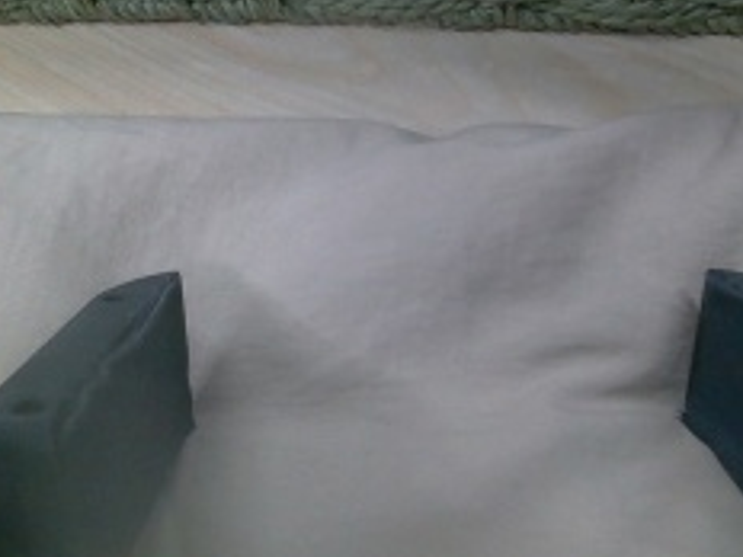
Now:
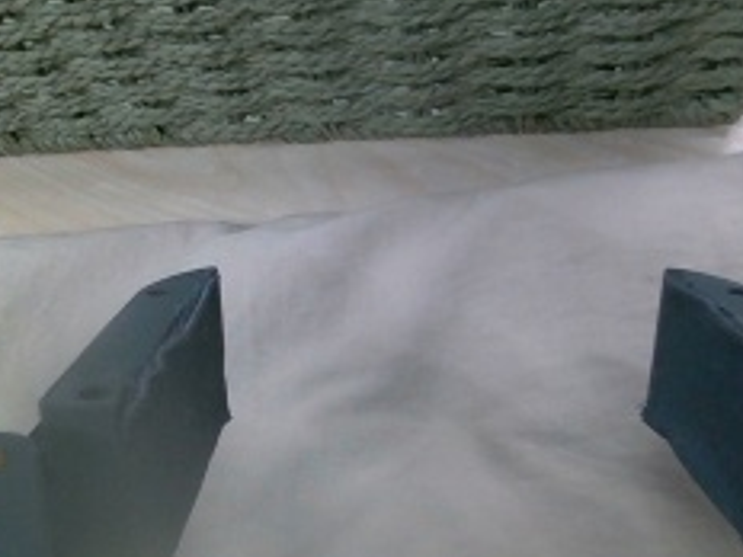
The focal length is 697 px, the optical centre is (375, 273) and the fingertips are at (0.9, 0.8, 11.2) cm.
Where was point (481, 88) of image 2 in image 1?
out of view
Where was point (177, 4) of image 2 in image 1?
out of view
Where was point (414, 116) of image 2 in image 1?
[626, 1]
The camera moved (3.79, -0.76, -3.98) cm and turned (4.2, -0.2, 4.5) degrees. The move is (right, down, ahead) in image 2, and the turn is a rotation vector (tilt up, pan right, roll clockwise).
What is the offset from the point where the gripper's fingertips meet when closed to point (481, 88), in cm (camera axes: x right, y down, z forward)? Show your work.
Match in image 1: out of view, so can't triangulate
Depth by eye ≈ 17.6 cm
Right of the camera = (x - centre x) * depth / focal length = (481 - 375) * 17.6 / 697 = 2.7 cm
Down from the camera = (y - centre y) * depth / focal length = (88 - 273) * 17.6 / 697 = -4.7 cm
From the fingertips = (right, down, depth) - fingertips = (2.7, -4.7, 17.6) - (0.9, 0.8, 11.2) = (1.8, -5.5, 6.4) cm
Between the fingers? no
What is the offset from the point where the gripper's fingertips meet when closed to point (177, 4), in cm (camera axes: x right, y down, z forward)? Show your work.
Match in image 1: out of view, so can't triangulate
Depth by eye ≈ 16.1 cm
Right of the camera = (x - centre x) * depth / focal length = (177 - 375) * 16.1 / 697 = -4.6 cm
Down from the camera = (y - centre y) * depth / focal length = (4 - 273) * 16.1 / 697 = -6.2 cm
From the fingertips = (right, down, depth) - fingertips = (-4.6, -6.2, 16.1) - (0.9, 0.8, 11.2) = (-5.5, -7.0, 4.9) cm
Between the fingers? no
